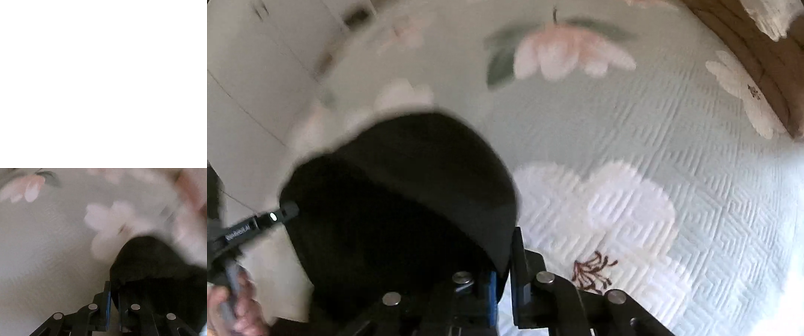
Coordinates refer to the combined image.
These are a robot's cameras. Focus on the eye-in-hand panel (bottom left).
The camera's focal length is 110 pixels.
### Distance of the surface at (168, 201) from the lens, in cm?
I'd estimate 43.5 centimeters.

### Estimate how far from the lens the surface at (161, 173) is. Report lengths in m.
It's 0.750 meters away.

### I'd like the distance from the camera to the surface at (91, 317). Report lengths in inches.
2.9 inches, roughly.

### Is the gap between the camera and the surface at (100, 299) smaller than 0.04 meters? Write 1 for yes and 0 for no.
0

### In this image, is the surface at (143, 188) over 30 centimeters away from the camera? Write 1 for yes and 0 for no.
1

